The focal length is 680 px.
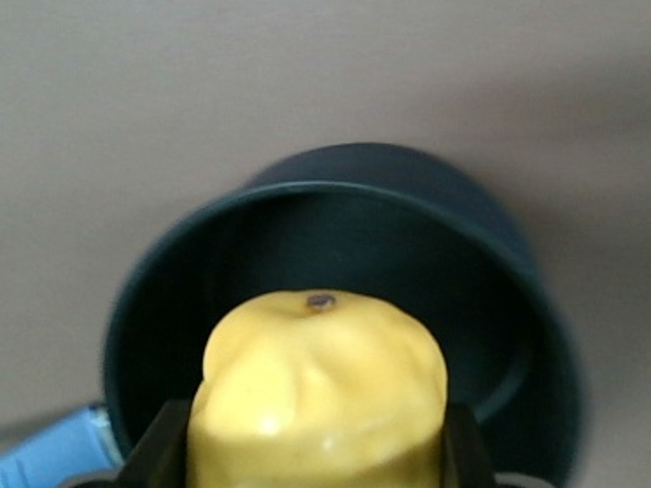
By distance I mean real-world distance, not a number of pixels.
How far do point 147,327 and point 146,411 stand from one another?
0.033m

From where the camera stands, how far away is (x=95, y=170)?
322 millimetres

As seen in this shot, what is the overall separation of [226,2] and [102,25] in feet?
0.192

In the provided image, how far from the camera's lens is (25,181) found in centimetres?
33.2

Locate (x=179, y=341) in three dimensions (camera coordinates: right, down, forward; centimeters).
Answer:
(-6.3, 4.2, 30.2)

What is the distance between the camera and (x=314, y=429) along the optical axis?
13.6 cm

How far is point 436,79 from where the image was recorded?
0.905ft

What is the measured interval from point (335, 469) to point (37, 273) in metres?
0.259

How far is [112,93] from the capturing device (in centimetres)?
30.8

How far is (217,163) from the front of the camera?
309 millimetres

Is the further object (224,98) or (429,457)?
(224,98)

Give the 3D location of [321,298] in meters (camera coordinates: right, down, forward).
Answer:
(-0.001, 0.012, 0.156)

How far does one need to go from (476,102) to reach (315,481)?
187mm

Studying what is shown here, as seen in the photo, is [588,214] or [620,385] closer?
[588,214]

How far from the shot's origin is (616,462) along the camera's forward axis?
318 mm

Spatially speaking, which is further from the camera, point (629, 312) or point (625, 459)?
point (625, 459)

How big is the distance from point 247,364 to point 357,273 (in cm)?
17.2

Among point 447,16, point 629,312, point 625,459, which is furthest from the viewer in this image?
point 625,459

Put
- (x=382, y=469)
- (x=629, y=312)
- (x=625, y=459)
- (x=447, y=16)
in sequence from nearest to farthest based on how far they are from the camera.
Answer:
(x=382, y=469)
(x=447, y=16)
(x=629, y=312)
(x=625, y=459)

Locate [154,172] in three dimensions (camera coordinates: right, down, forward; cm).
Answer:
(-7.8, -3.4, 31.7)

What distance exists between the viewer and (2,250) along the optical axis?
1.142ft

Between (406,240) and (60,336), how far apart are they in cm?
18.7

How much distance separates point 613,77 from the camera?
261mm
